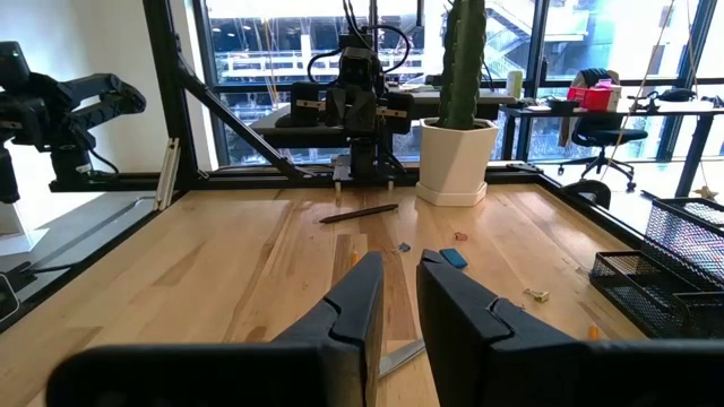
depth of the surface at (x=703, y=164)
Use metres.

about 3.11 m

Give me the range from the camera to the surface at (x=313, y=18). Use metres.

about 3.13 m

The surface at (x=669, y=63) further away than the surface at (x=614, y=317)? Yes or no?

yes

